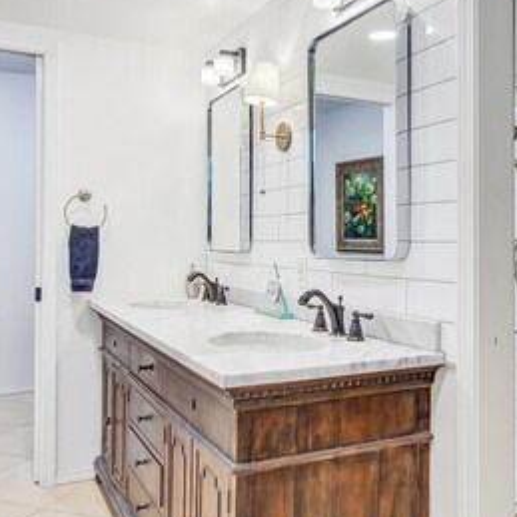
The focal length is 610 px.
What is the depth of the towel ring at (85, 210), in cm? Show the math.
Edges: (62, 208), (107, 208)
True size ≈ 23.4 cm
Apparent size = 107 − 62 = 45 px
Distance = focal length × true size / apparent size = 610 × 23.4 / 45 = 317.2 cm
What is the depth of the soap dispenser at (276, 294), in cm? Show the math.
Edges: (273, 263), (292, 319)
True size ≈ 24.2 cm
Apparent size = √((292 − 273)² + (319 − 263)²) = 59 px
Distance = focal length × true size / apparent size = 610 × 24.2 / 59 = 250.2 cm
